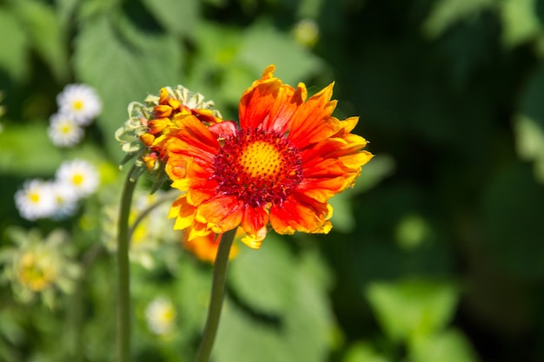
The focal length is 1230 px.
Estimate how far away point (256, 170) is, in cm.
40.9
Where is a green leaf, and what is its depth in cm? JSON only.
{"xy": [123, 69], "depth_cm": 62.0}
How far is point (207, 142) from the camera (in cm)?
39.7
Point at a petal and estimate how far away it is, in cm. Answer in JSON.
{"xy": [269, 103], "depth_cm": 40.0}
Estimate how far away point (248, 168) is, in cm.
40.9
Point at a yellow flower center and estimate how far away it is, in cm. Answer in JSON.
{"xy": [258, 167], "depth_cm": 41.0}
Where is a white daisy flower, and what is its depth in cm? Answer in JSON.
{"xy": [79, 103], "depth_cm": 63.6}
